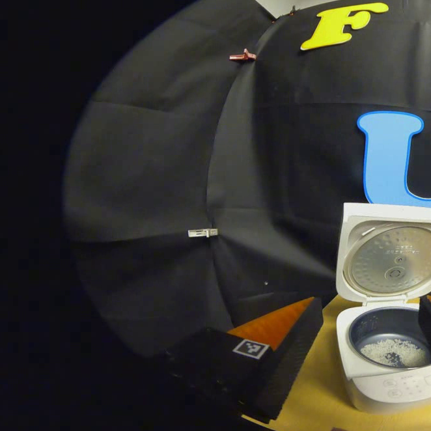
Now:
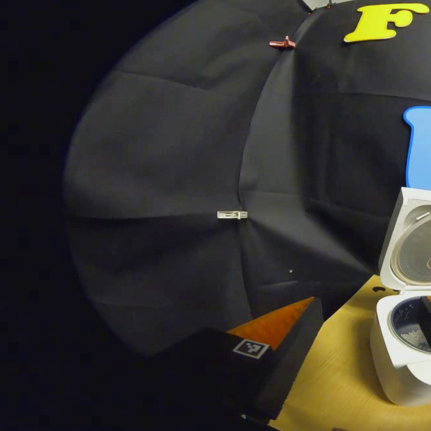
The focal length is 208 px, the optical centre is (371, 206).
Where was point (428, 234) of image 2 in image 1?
[378, 248]
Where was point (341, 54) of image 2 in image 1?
[297, 63]
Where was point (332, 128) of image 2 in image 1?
[290, 141]
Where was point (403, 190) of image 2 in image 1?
[346, 206]
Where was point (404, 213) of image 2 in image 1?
[347, 231]
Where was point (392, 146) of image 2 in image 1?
[348, 155]
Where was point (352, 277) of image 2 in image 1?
[328, 285]
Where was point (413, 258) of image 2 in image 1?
[367, 271]
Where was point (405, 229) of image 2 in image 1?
[352, 245]
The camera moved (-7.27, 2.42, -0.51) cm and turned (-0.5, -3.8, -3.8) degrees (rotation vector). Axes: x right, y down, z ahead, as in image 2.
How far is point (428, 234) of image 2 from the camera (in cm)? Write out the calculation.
Match in image 1: (378, 248)
Lens distortion: too large to triangulate
Estimated depth: about 37.0 cm
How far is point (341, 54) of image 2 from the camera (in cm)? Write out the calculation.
Match in image 1: (297, 63)
Lens distortion: too large to triangulate
Estimated depth: about 51.5 cm
